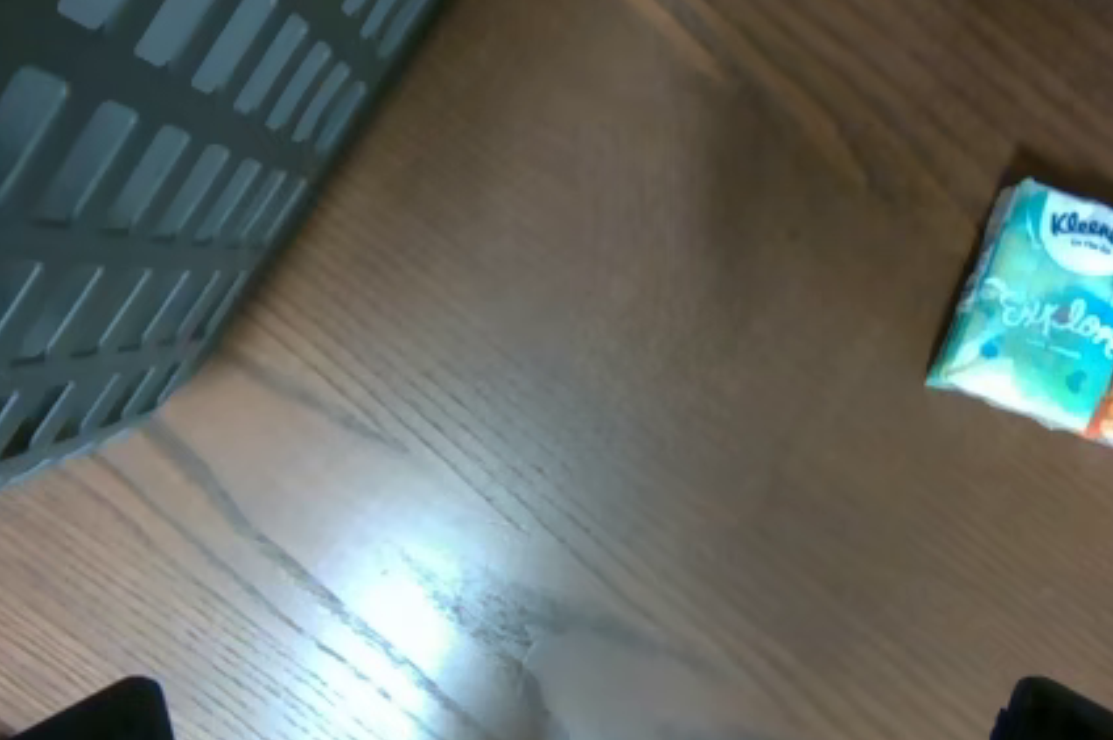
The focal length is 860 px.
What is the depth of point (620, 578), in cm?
33.2
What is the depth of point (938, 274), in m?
0.313
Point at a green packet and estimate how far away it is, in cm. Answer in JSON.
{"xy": [1069, 261], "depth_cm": 28.1}
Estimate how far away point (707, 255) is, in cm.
31.7
